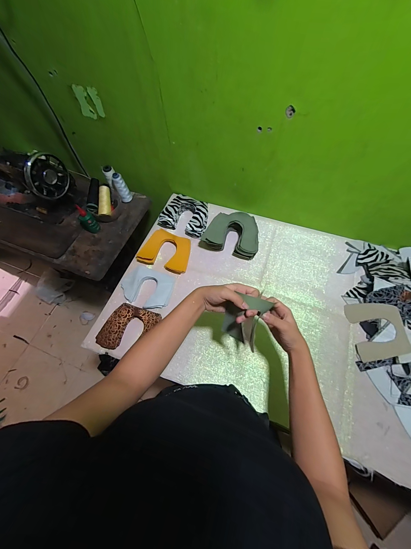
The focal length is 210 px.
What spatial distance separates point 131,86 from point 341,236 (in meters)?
0.778

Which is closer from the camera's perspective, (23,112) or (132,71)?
(132,71)

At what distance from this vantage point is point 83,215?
2.321 feet

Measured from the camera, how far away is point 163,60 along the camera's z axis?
0.490 m

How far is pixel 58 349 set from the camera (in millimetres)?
1343

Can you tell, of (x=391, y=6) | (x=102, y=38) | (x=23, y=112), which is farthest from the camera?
(x=23, y=112)

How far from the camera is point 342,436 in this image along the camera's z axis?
488mm

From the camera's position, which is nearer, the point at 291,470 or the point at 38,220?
the point at 291,470

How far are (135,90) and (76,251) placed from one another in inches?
20.75

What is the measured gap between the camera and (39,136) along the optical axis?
862mm

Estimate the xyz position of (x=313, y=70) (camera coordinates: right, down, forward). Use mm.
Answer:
(210, -395, 413)

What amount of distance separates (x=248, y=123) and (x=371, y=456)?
819 mm

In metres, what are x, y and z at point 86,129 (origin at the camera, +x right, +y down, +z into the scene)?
(-0.422, -0.515, 0.754)

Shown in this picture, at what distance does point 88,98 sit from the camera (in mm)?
643

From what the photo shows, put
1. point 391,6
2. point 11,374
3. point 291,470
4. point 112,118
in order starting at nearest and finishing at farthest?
point 291,470 < point 391,6 < point 112,118 < point 11,374

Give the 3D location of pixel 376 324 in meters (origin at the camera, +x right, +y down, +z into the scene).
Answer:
(0.464, 0.136, 0.578)

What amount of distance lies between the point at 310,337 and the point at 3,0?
1135 mm

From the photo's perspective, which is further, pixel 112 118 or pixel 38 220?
pixel 38 220

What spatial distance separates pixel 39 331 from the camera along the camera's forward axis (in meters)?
1.434

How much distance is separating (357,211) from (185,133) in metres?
0.556

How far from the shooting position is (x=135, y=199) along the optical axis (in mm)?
857

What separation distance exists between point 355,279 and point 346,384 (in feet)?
1.006

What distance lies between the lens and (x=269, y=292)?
0.648 meters
